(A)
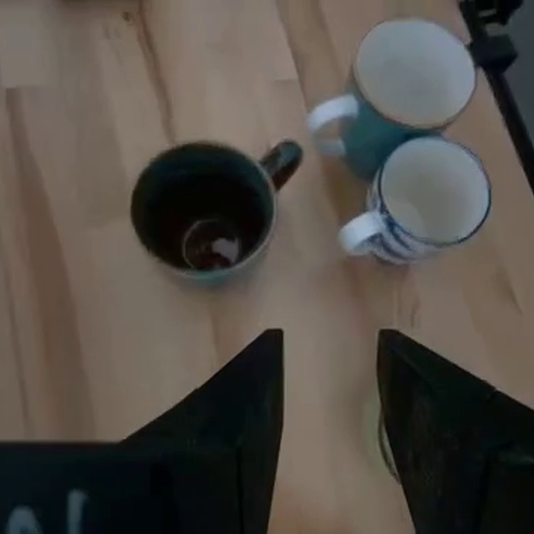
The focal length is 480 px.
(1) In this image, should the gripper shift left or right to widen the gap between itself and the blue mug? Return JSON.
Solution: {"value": "left"}
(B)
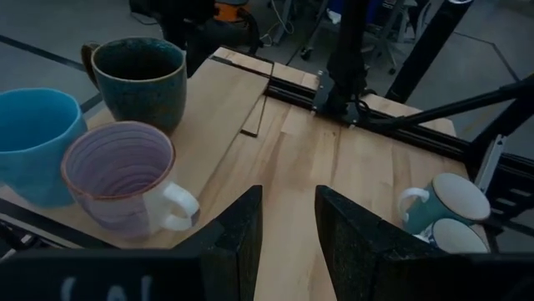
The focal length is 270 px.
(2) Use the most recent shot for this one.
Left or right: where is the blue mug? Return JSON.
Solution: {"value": "left"}
